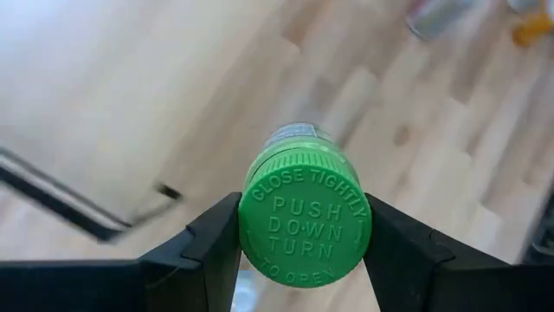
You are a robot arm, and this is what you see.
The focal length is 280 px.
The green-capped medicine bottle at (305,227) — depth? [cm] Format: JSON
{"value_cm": 9.4}

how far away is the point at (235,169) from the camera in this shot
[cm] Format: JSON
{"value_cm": 38.0}

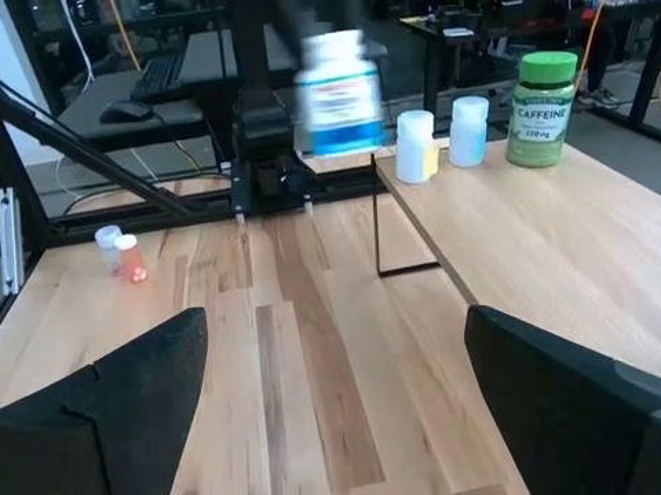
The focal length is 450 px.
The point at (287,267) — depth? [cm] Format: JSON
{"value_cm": 57.1}

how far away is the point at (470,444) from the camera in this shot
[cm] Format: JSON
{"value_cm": 35.8}

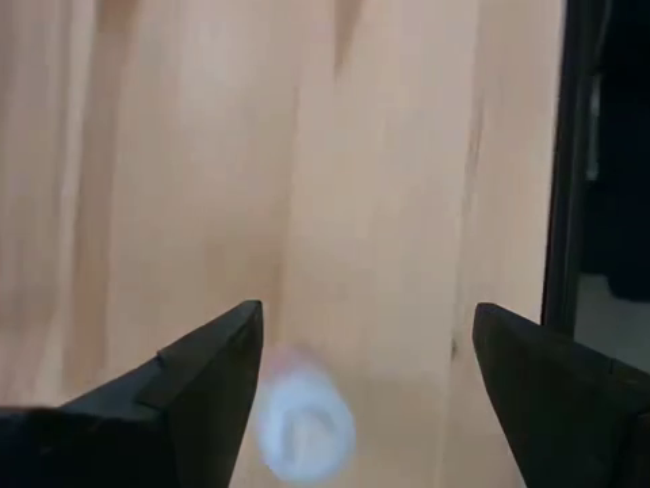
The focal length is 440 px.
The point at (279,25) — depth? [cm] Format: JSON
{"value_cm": 21.3}

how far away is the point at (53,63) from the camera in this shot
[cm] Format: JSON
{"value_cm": 19.1}

